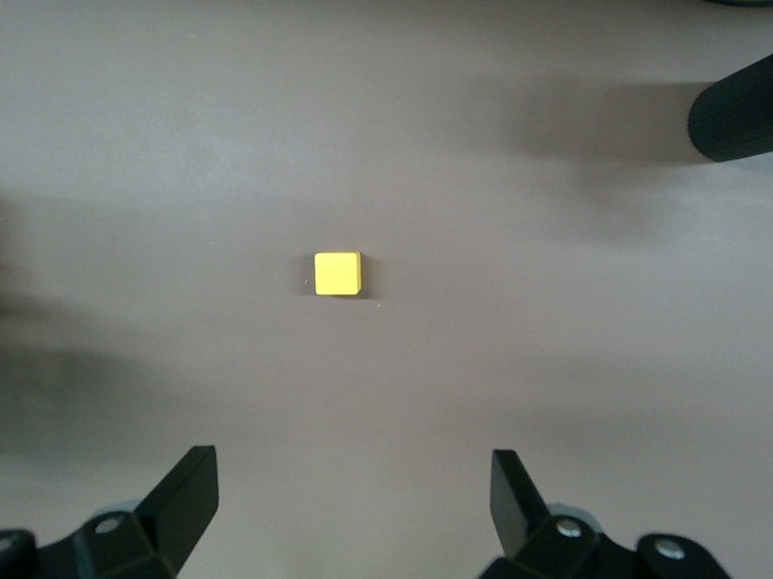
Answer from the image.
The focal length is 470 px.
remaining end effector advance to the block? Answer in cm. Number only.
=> 39.2
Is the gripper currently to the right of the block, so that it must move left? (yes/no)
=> yes
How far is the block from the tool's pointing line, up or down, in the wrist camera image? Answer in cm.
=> up by 4.2
